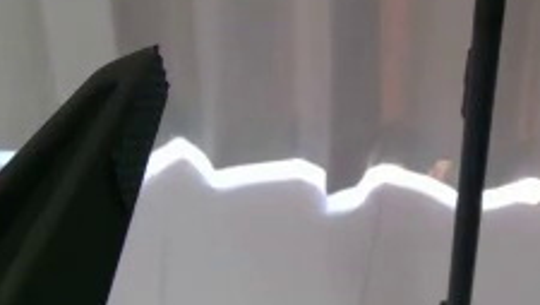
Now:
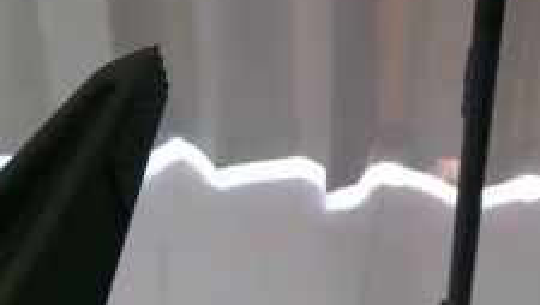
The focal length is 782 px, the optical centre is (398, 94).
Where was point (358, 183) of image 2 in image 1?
[358, 185]
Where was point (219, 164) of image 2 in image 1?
[219, 165]
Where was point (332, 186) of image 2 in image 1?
[332, 187]
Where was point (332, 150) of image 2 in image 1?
[332, 151]
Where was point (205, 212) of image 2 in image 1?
[205, 213]
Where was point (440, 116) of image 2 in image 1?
[440, 117]
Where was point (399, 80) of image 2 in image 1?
[400, 81]
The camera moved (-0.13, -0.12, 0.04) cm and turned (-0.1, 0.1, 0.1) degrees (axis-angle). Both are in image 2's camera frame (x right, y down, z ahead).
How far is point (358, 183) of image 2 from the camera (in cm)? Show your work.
In image 1: (358, 185)
Lens distortion: small
With the camera's turn undone = (358, 185) rotated by (0.1, -0.1, -0.1) degrees = (357, 184)
Shift in x = 357 − 358 = -1 px, too small to triangulate
Estimated depth ≈ 127.5 cm
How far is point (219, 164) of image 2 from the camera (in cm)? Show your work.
In image 1: (219, 165)
Lens distortion: small
With the camera's turn undone = (219, 165) rotated by (0.1, -0.1, -0.1) degrees = (218, 164)
Shift in x = 218 − 219 = -1 px, too small to triangulate
Estimated depth ≈ 129.2 cm
